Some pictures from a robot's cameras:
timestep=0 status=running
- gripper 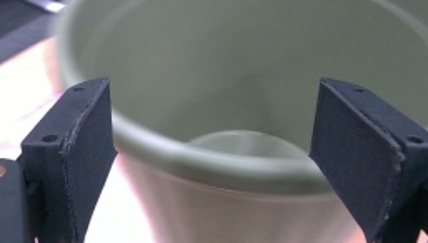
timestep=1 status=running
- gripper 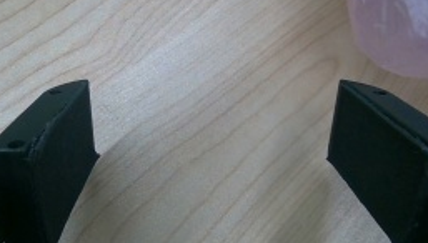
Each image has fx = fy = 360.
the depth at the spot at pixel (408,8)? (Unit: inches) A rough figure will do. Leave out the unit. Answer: 4
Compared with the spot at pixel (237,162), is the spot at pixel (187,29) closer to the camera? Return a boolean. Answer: False
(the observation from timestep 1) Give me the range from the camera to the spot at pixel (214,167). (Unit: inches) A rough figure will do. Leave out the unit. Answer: 4
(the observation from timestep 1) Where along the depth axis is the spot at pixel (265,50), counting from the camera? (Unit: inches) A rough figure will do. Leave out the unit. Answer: 5
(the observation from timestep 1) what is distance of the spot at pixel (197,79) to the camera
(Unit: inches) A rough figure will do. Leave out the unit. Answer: 5
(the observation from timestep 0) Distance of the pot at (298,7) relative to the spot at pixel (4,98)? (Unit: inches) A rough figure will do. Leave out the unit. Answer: 14
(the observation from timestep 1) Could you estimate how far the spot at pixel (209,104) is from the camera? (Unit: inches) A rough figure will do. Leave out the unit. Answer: 5
